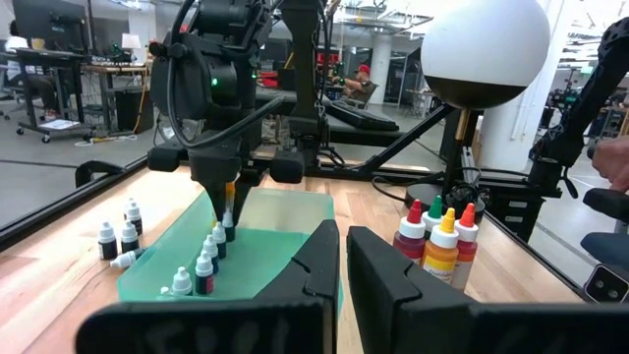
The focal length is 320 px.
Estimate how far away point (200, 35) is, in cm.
31.3
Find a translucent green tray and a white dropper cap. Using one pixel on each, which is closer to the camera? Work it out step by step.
Translucent green tray: at (282, 215), depth: about 54.7 cm
White dropper cap: at (182, 284), depth: about 32.5 cm
Depths: 32.5 < 54.7
Closer: white dropper cap
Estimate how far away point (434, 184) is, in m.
0.86
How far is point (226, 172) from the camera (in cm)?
36.3
